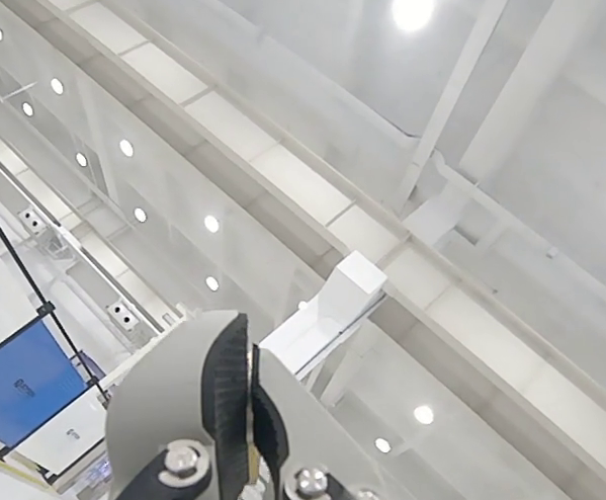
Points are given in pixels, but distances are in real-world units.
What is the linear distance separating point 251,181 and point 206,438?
19.543 feet

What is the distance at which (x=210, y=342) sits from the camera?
0.119 metres

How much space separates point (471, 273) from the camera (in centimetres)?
537.4

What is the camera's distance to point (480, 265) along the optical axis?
5357 mm

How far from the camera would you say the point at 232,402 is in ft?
0.389

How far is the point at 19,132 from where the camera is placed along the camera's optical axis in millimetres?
7786

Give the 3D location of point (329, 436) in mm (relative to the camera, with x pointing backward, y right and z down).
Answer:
(-106, 6, 42)

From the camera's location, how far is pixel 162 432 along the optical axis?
10.3 cm

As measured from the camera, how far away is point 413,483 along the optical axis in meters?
6.386

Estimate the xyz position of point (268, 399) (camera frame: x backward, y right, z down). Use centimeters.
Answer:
(-11.7, -0.8, 3.7)

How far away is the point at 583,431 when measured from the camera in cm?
453.3

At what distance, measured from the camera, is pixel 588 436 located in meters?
4.514

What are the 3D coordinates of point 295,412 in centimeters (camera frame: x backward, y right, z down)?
(-11.3, -0.1, 3.9)
